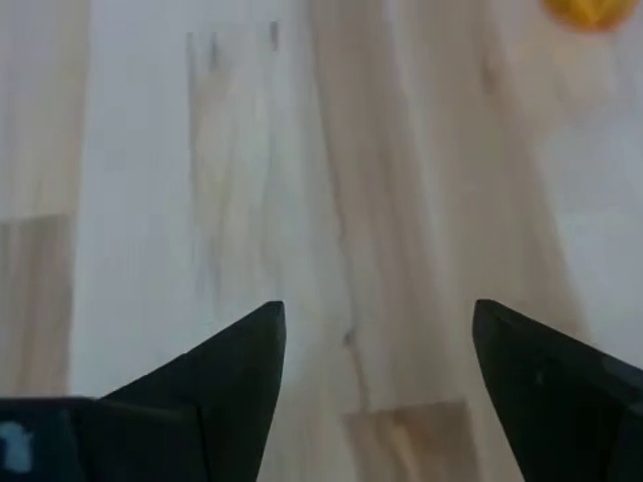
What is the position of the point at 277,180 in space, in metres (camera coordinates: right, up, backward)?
(-0.016, 0.023, -0.163)

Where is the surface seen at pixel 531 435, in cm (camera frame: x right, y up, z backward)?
(3.8, -3.6, -7.6)

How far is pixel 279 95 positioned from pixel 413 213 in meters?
0.072

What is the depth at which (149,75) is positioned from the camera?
0.600ft

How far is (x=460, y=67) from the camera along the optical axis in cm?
17.3

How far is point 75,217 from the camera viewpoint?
165 mm

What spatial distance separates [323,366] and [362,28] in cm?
13.8

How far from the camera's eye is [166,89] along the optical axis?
0.592 feet

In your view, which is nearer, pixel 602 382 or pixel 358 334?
pixel 602 382

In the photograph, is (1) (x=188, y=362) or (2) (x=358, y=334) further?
(2) (x=358, y=334)

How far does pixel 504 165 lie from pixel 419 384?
0.281 feet

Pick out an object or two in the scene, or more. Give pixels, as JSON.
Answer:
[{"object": "bottle", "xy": [588, 11]}]

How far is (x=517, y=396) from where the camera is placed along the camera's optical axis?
8.1 centimetres

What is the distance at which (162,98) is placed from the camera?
0.179 meters

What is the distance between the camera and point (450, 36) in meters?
0.178

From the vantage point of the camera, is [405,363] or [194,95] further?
[194,95]

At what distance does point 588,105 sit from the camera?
0.537 ft

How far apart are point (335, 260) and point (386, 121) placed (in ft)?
0.194
